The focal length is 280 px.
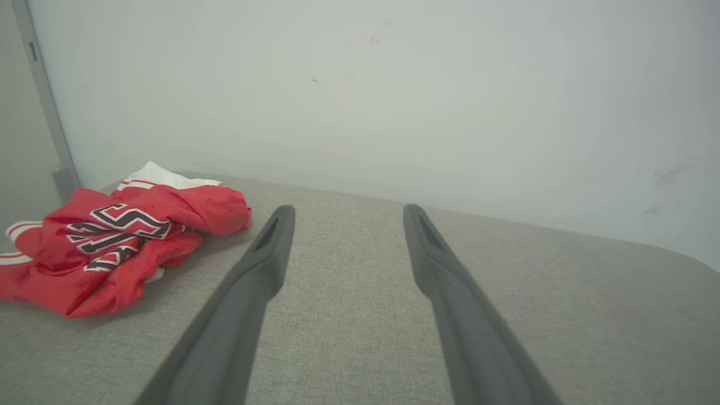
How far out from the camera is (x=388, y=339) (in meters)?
0.243

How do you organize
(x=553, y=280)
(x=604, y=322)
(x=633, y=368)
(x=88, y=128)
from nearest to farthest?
(x=633, y=368), (x=604, y=322), (x=553, y=280), (x=88, y=128)

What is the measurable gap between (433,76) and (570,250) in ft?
1.283

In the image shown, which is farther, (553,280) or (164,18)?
(164,18)

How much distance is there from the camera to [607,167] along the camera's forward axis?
60.4cm

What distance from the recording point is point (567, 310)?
30.2cm

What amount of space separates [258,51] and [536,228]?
0.617 m

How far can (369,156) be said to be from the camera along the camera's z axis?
62.8 cm

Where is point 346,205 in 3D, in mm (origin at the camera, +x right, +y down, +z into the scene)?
(-17, 17, 449)

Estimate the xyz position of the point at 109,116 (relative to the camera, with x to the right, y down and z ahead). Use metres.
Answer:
(-0.572, -0.183, 0.619)

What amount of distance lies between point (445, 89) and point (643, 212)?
60.2 centimetres

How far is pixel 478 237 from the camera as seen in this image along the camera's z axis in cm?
41.5

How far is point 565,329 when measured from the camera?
278 millimetres

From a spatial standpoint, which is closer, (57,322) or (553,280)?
(57,322)

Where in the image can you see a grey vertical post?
(45, 102)

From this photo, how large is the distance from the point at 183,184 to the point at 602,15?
750 mm

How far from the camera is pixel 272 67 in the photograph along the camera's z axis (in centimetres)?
55.2

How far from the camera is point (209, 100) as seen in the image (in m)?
0.590
